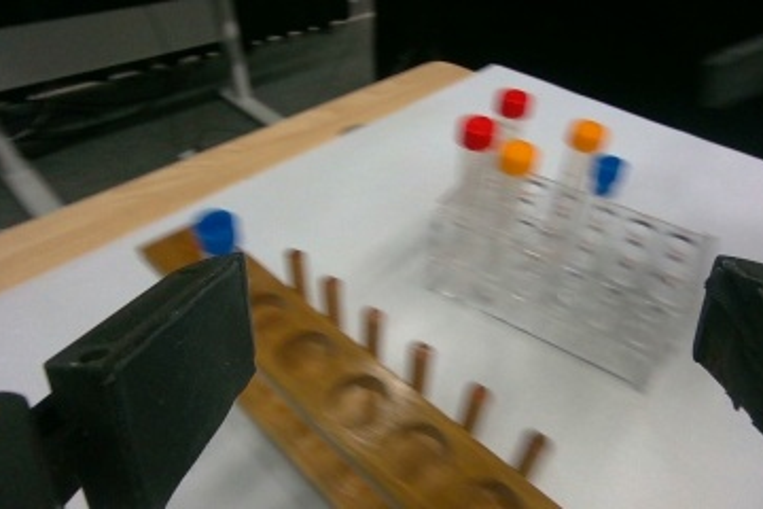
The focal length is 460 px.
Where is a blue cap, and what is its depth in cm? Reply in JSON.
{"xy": [213, 227], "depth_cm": 18.1}
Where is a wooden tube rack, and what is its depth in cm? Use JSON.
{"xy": [384, 454], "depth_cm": 15.7}
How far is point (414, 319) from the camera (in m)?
0.31
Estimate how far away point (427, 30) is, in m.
1.51
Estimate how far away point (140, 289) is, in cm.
31.1
